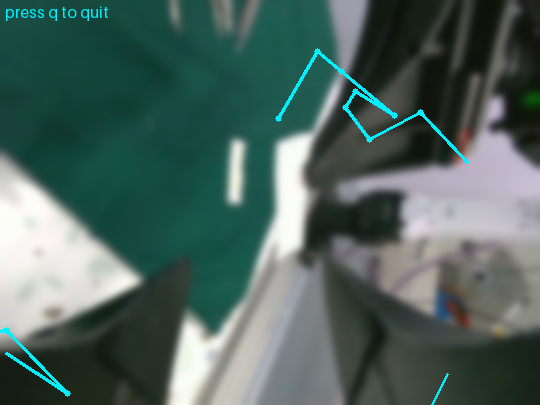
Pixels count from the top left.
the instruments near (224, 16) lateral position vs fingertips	Left 4.3 cm.
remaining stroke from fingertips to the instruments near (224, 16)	29.1 cm.
